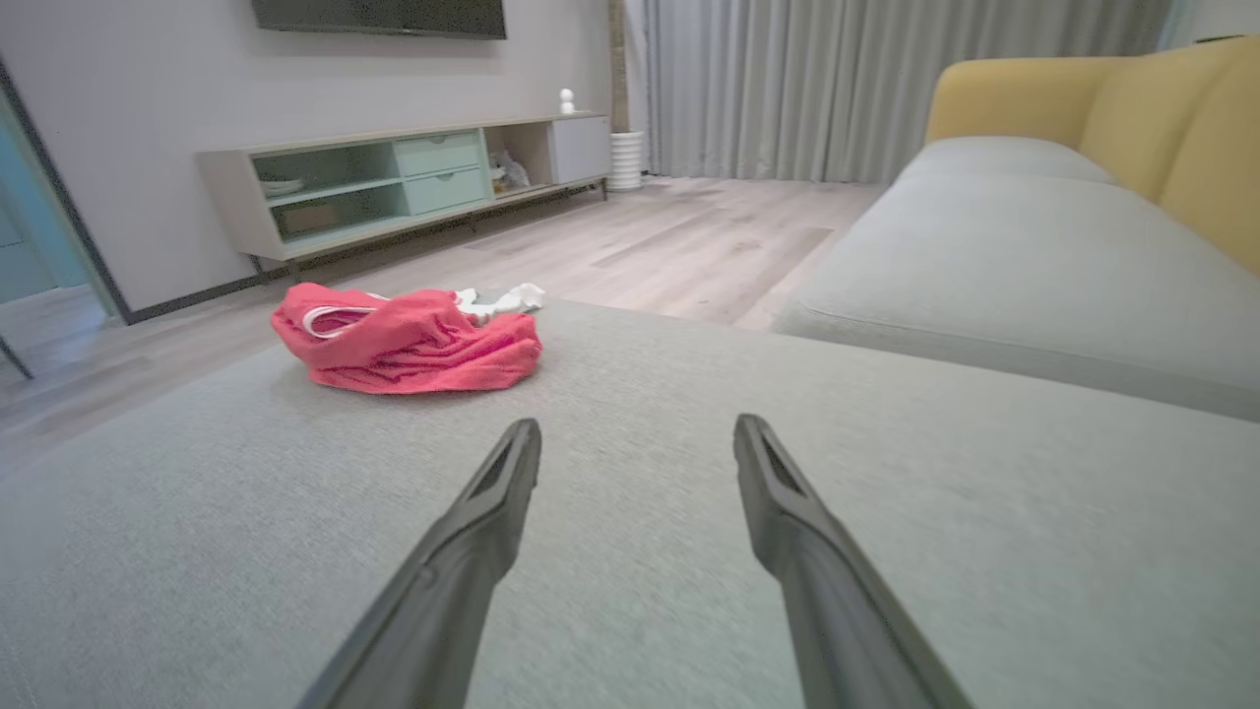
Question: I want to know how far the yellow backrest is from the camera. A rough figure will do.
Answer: 1392 millimeters or so.

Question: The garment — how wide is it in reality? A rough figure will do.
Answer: 73 millimeters or so.

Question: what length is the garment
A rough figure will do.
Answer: I'd say 197 millimeters.

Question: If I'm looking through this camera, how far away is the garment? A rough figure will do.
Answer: About 356 millimeters from the camera.

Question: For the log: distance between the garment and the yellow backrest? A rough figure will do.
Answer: It comes to 2173 millimeters.

